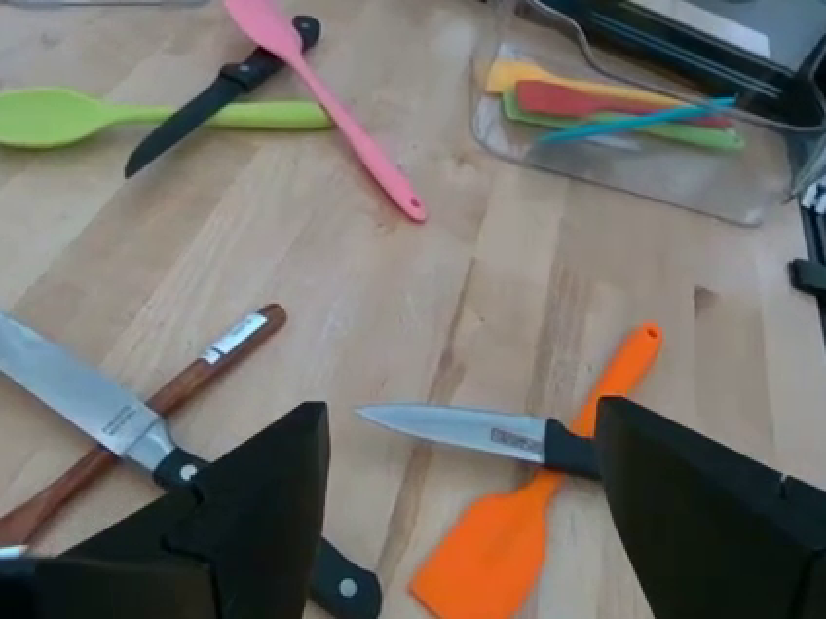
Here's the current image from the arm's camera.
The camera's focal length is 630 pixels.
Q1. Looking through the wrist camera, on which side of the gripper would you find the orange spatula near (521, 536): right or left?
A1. Right.

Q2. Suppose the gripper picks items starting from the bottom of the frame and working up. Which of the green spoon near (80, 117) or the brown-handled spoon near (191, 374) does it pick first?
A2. The brown-handled spoon.

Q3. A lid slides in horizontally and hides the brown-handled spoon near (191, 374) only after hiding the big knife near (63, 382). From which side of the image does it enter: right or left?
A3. Left.

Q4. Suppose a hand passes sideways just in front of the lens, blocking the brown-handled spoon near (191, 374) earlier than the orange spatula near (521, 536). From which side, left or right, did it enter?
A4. Left.

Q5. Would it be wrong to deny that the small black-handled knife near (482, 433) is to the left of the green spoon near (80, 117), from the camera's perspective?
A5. No.

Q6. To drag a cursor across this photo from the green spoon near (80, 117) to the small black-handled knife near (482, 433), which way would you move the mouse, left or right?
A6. Right.

